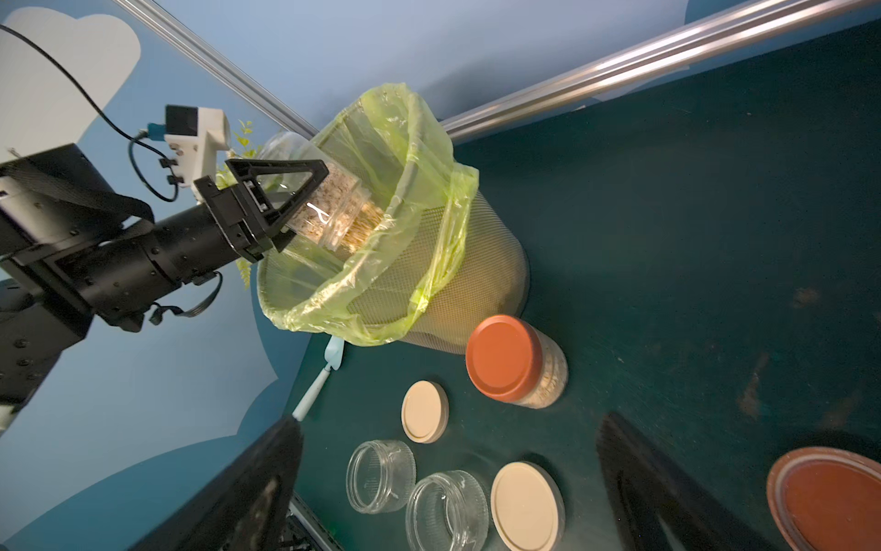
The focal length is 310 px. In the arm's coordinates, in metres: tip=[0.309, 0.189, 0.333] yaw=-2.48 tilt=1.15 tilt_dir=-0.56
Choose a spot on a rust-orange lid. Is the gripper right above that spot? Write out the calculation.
Rust-orange lid: at (809, 485)
Going straight down, the gripper lands at: (636, 463)
Offset right in the image ≈ 0.116 m
Offset up in the image ≈ -0.014 m
Image right, in the arm's axes = (cos(yaw), sin(yaw)) = (cos(-2.48), sin(-2.48)) = (-0.789, -0.614)
Image up, in the arm's axes = (-sin(yaw), cos(yaw)) = (0.614, -0.789)
Move = offset right · image right + offset up · image up = 0.116 · (-0.789, -0.614) + (-0.014) · (0.614, -0.789) = (-0.100, -0.060) m
Goal = tip + move = (0.309, 0.189) + (-0.100, -0.060) = (0.209, 0.129) m
Distance to move = √((-0.100)² + (-0.060)²) = 0.117 m
Lined up (within 0.02 m)? 0.117 ≥ 0.02, so no
